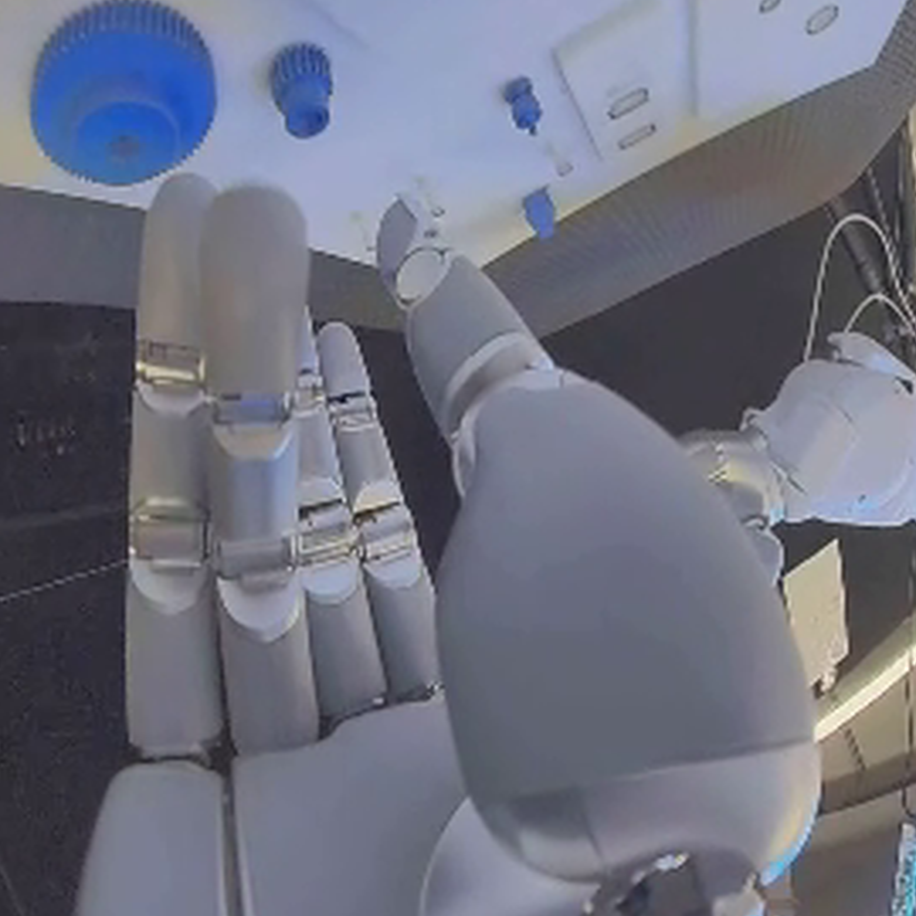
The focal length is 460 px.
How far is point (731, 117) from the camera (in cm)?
25.8
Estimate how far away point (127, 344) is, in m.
0.606
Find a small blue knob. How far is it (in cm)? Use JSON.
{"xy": [303, 86], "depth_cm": 13.0}
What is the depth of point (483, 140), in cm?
22.3
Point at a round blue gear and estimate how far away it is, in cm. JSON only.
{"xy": [120, 89], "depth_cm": 9.2}
